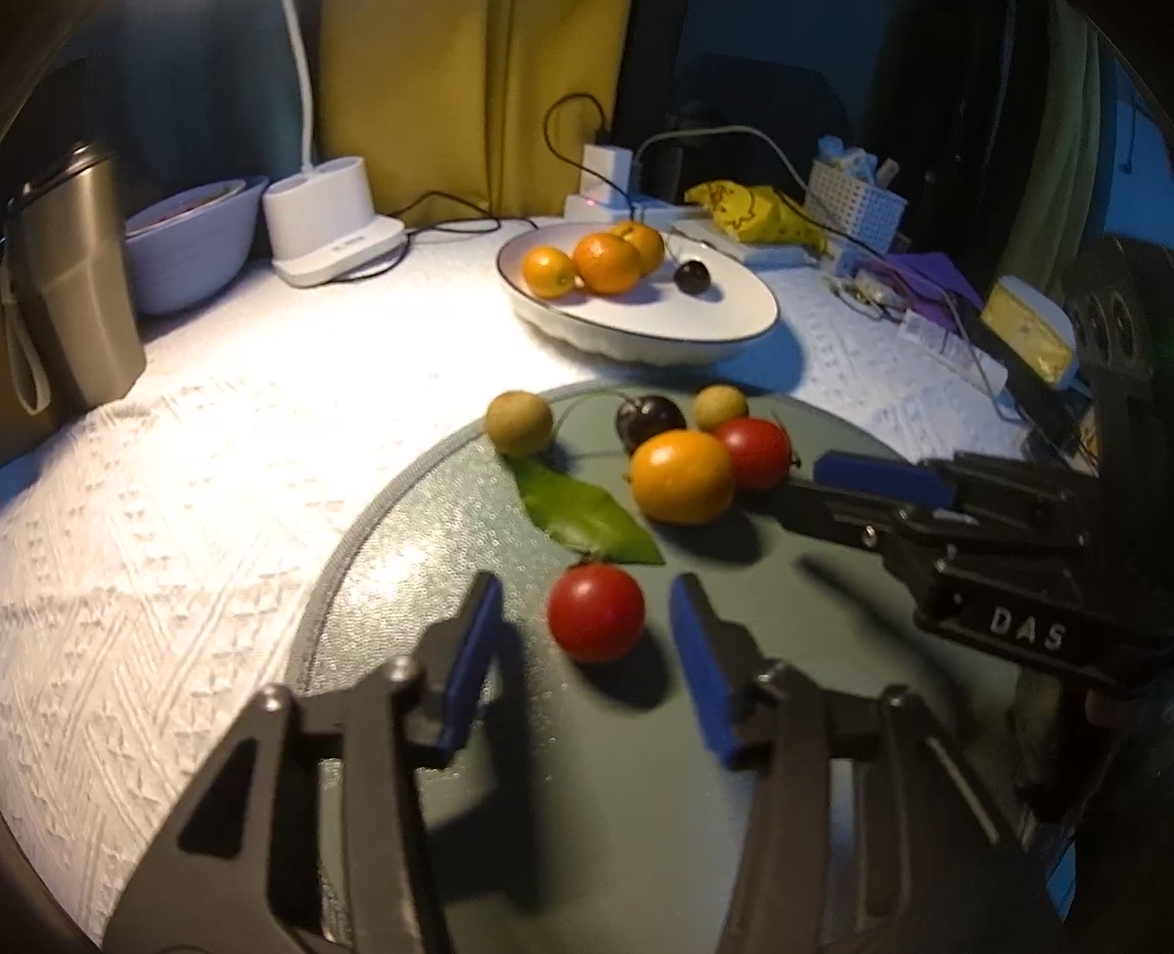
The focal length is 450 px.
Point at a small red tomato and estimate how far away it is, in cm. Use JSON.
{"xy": [595, 612], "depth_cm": 10.9}
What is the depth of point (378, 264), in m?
0.293
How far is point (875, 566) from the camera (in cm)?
15.8
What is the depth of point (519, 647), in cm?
12.4
